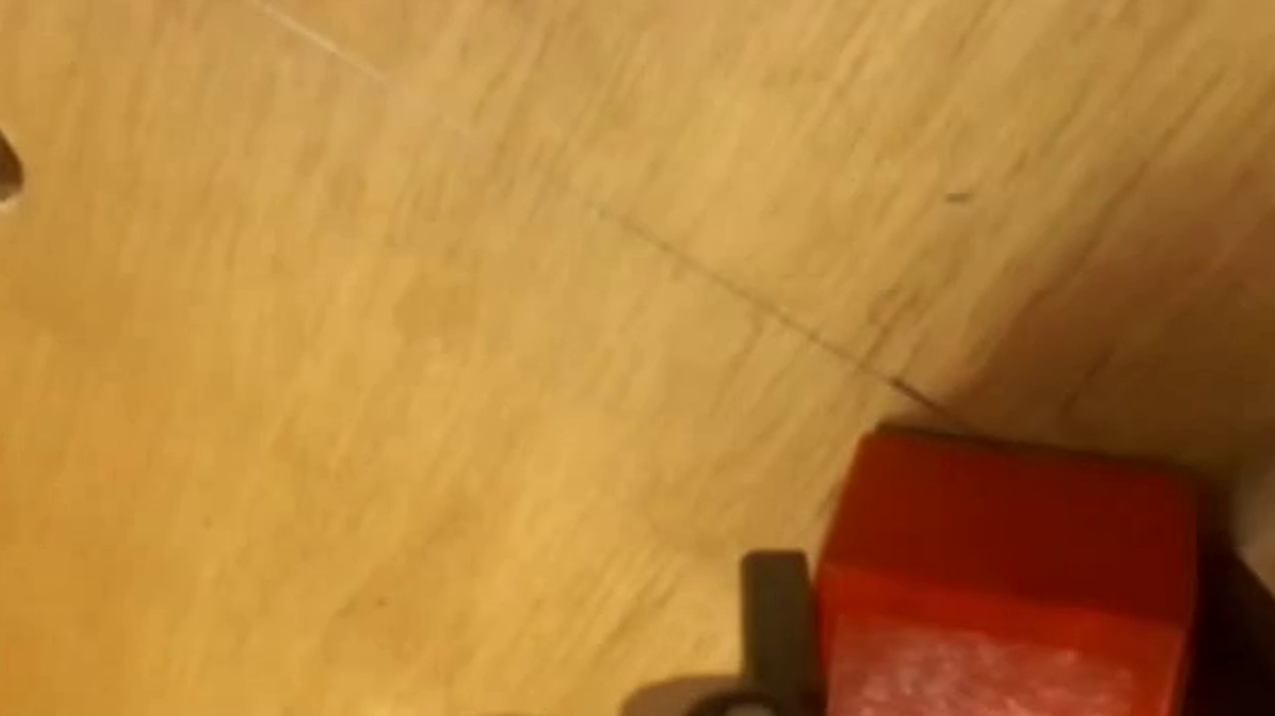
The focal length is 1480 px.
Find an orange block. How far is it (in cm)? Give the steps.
Pixel: (1004, 590)
Endpoints: (820, 616), (1183, 676)
Apparent size = √((1183 - 820)² + (676 - 616)²) = 368 px
Actual size ≈ 3.6 cm
Depth = focal length × actual size / apparent size = 1480 × 3.6 / 368 = 14.5 cm
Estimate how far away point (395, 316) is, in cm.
18.4
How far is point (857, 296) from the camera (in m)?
0.164
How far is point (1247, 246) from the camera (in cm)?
14.9
